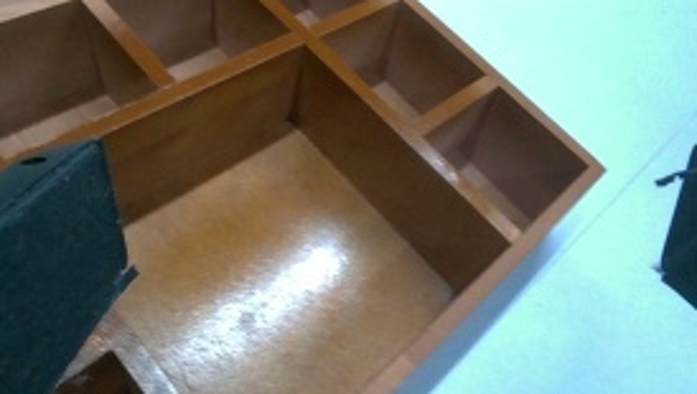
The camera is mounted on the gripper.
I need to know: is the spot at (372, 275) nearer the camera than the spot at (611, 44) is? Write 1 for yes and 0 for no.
1
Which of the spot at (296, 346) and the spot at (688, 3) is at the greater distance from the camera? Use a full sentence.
Out of the spot at (296, 346) and the spot at (688, 3), the one further from the camera is the spot at (688, 3).
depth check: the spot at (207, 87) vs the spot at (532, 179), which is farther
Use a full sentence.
When the spot at (207, 87) and the spot at (532, 179) are compared by camera distance, the farther is the spot at (532, 179).
